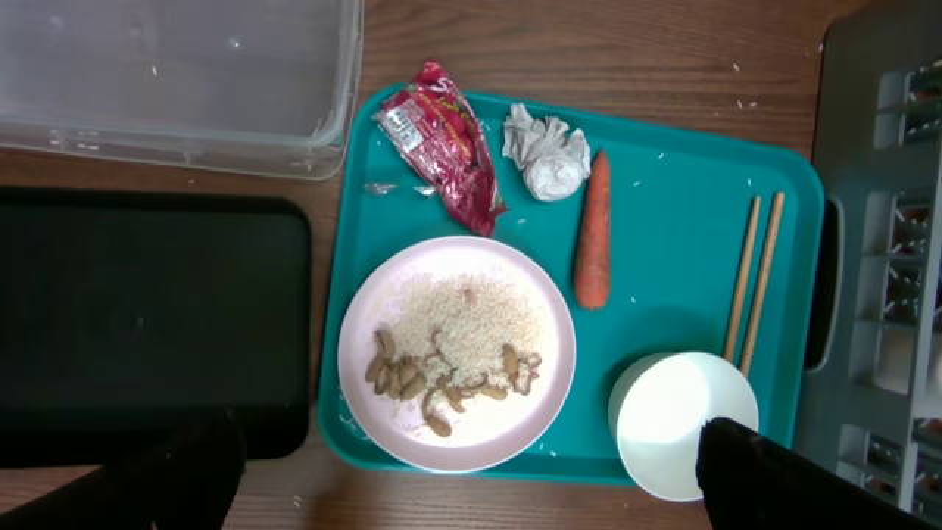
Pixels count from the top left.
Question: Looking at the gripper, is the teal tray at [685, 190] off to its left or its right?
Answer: right

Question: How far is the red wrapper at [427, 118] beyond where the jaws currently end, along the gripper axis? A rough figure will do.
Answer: 31 centimetres

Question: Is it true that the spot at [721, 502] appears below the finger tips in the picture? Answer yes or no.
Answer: yes

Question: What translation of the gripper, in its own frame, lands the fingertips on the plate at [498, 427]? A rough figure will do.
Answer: 2 centimetres right, 22 centimetres down and 22 centimetres forward

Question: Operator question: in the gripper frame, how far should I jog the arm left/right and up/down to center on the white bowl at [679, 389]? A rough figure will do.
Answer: 17 centimetres right and 19 centimetres down

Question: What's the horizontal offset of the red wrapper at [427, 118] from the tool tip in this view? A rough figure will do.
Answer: 3 centimetres left

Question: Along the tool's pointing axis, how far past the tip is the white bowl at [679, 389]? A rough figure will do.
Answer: 24 centimetres

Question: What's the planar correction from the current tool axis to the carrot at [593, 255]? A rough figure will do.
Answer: 10 centimetres right and 9 centimetres down

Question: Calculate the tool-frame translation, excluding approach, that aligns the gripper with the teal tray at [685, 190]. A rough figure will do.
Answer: 19 centimetres right and 5 centimetres down

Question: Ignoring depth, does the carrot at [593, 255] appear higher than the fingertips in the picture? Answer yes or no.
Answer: yes

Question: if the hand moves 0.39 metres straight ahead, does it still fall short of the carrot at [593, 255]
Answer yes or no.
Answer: no

